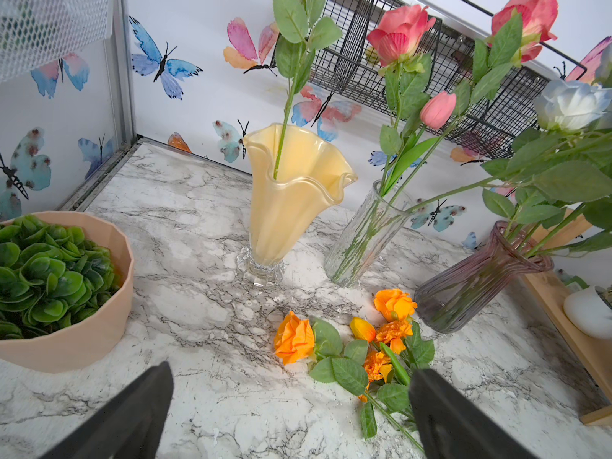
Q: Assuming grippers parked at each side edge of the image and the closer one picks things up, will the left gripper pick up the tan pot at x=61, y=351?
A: yes
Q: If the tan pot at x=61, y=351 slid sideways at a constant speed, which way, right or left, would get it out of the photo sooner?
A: left
